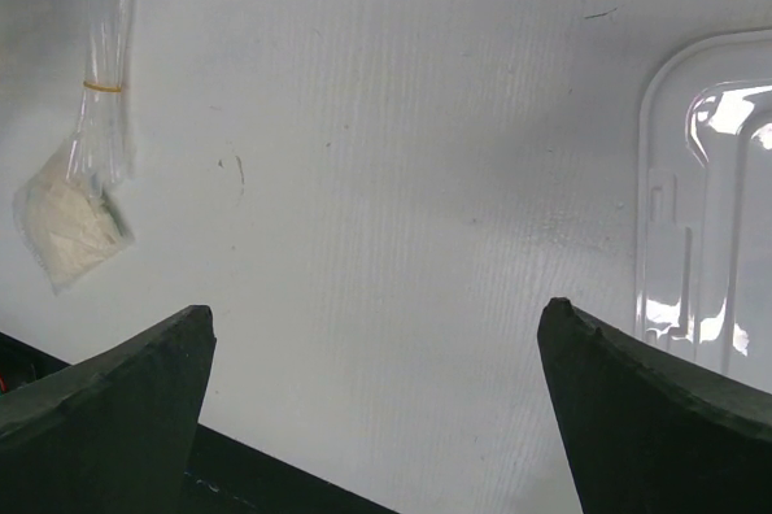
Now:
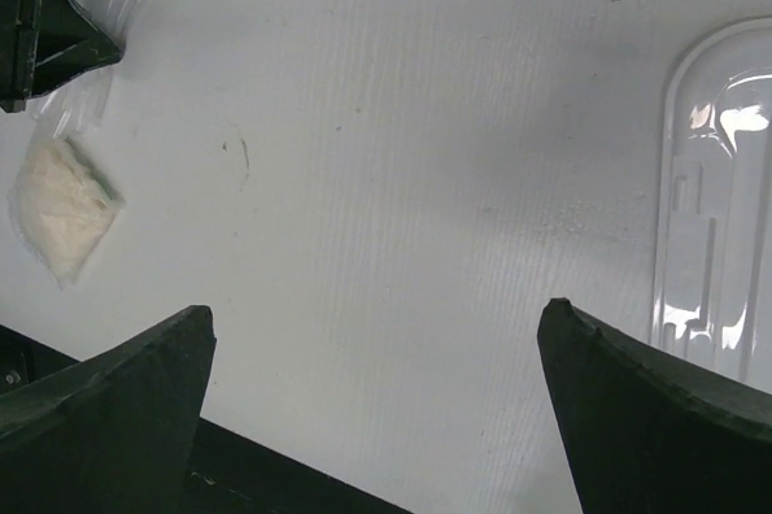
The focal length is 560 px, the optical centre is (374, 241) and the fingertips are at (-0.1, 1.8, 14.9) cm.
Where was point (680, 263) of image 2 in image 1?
[660, 273]
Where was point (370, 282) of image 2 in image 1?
[363, 291]
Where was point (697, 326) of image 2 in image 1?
[677, 333]
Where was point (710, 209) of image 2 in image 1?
[685, 219]
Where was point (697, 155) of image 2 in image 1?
[671, 166]
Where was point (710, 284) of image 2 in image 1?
[689, 293]
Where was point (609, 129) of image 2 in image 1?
[587, 141]
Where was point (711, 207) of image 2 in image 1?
[687, 217]
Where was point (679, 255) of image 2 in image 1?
[658, 264]
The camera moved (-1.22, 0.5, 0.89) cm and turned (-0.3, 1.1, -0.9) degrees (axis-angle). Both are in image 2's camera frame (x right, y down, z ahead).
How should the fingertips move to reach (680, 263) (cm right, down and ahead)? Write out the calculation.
In image 1: (660, 273)
Lens distortion: small
Corrected for the turn = (660, 273) rotated by (0.3, -1.1, 0.9) degrees = (646, 274)
Shift in x = 646 - 680 = -34 px
Pixels from centre = 646 - 374 = 272 px
Depth = (focal length * move right - pixels from centre * move ahead) / shift = (560 * (-1.22) - 272 * 0.89) / (-34) = (-683.2 - 242.08) / (-34) = -925.28 / (-34) = 27.2 cm
Right of the camera ≈ 15.1 cm
Down from the camera ≈ 1.1 cm
From the fingertips = (right, down, depth) - fingertips = (15.1, 1.1, 27.2) - (-0.1, 1.8, 14.9) = (15.2, -0.7, 12.3) cm
Would closing now pinch that exact spot? no
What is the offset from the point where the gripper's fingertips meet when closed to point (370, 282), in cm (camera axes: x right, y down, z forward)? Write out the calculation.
In image 1: (363, 291)
Lens distortion: small
Corrected for the turn = (363, 291) rotated by (0.3, -1.1, 0.9) degrees = (351, 288)
Shift in x = 351 - 370 = -19 px
Pixels from centre = 351 - 374 = -23 px
Depth = (focal length * move right - pixels from centre * move ahead) / shift = (560 * (-1.22) - (-23) * 0.89) / (-19) = (-683.2 - (-20.47)) / (-19) = -662.73 / (-19) = 34.9 cm
Right of the camera = (x - centre x) * depth / focal length = (370 - 374) * 34.9 / 560 = -0.2 cm
Down from the camera = (y - centre y) * depth / focal length = (282 - 241) * 34.9 / 560 = 2.6 cm
From the fingertips = (right, down, depth) - fingertips = (-0.2, 2.6, 34.9) - (-0.1, 1.8, 14.9) = (-0.1, 0.8, 20.0) cm
Would closing now pinch that exact spot? no
